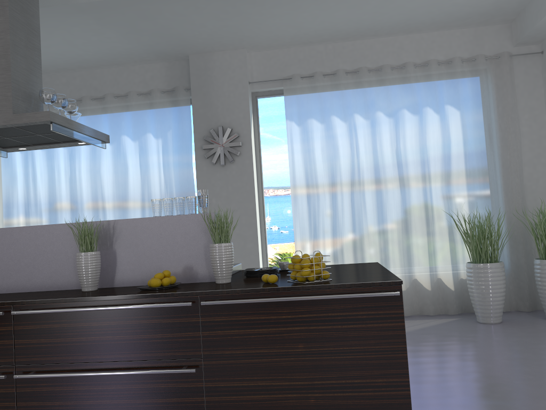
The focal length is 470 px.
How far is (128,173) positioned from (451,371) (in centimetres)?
458

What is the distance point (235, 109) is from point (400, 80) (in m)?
2.11

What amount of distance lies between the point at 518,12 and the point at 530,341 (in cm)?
373

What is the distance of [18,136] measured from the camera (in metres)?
3.78

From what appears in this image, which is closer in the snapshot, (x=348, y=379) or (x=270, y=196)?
(x=348, y=379)

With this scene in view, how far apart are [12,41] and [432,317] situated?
503cm

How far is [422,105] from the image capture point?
19.2 feet

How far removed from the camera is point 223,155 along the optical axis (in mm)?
5974

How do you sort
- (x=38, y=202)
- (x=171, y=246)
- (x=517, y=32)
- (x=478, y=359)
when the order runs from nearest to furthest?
(x=171, y=246) → (x=478, y=359) → (x=517, y=32) → (x=38, y=202)

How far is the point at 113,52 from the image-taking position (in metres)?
5.90

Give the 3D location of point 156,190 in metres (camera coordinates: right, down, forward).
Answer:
(-1.53, -0.19, 6.20)

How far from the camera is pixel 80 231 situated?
2.93 m

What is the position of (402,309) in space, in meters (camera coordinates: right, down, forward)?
(0.67, 0.54, 2.46)

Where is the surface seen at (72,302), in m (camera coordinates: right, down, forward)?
(-1.13, 0.55, 2.67)

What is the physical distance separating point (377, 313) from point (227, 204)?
375 cm

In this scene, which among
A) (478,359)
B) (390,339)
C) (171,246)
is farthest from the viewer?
(478,359)

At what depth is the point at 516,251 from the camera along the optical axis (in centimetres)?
564

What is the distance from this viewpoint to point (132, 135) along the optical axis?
623cm

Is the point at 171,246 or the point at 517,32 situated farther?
the point at 517,32

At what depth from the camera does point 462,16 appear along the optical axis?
553 centimetres

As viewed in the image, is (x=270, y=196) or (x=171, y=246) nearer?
(x=171, y=246)

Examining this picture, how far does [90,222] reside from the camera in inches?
125

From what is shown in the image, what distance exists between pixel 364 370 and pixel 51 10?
451 centimetres
